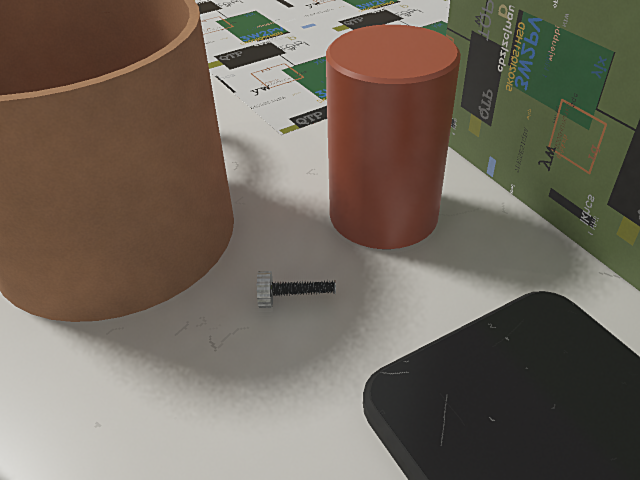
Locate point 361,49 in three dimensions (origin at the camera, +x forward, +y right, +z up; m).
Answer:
(0.181, 0.013, 0.059)

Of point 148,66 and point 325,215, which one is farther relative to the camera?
point 325,215

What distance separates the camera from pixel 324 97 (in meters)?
0.29

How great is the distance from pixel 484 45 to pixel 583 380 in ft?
0.41

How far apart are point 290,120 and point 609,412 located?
188 millimetres

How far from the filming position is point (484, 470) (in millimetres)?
139

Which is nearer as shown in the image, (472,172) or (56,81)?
(56,81)

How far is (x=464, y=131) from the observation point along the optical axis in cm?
24.4

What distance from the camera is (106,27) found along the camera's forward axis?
0.21 meters

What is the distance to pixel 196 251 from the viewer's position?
0.19 meters

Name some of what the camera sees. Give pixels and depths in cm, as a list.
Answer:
- mug (107,156): 15.4 cm

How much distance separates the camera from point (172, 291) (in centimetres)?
19.4

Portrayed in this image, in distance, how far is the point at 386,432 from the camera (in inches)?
5.85

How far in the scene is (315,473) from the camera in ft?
0.49

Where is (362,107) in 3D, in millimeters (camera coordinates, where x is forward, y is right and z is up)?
(174, 13, 40)

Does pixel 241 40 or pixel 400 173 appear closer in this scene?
pixel 400 173

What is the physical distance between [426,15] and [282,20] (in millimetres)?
92

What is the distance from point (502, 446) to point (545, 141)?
0.364ft
